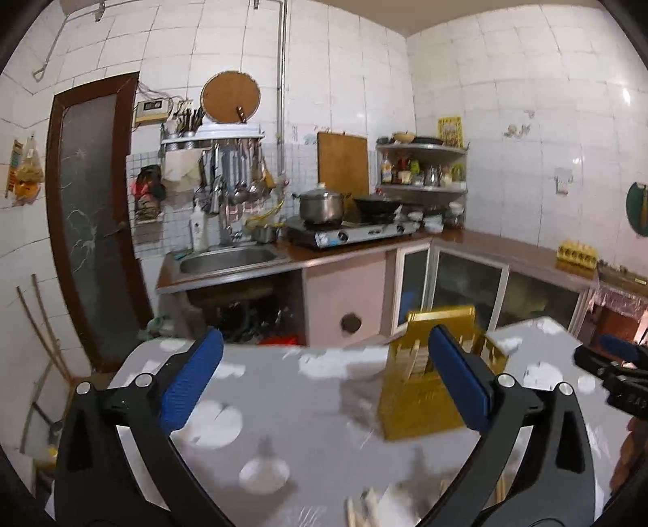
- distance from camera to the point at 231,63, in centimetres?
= 110.5
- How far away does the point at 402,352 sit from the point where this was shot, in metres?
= 0.299
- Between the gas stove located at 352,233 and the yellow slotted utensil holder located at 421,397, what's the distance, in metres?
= 1.029
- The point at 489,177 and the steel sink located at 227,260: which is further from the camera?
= point at 489,177
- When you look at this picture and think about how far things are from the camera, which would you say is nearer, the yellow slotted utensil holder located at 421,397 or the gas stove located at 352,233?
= yellow slotted utensil holder
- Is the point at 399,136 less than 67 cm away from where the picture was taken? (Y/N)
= N
